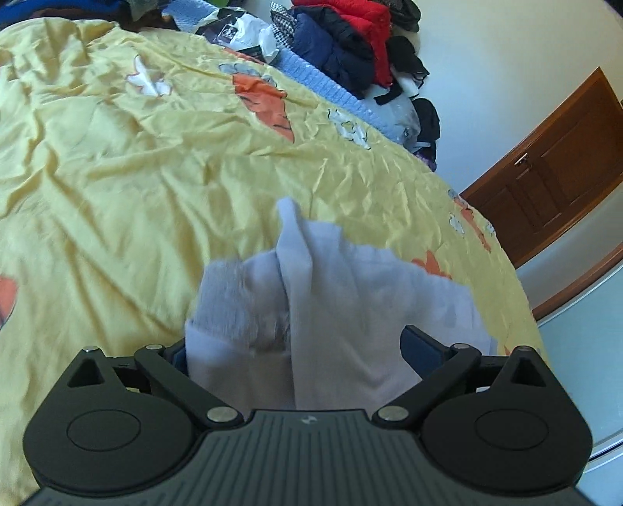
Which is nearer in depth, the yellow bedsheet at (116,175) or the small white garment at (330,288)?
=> yellow bedsheet
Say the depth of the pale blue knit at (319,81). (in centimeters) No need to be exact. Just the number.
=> 55
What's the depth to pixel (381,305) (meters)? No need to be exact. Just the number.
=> 0.23
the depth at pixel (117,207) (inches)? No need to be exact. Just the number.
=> 5
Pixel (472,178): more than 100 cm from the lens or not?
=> yes
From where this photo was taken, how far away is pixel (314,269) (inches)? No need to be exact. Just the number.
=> 8
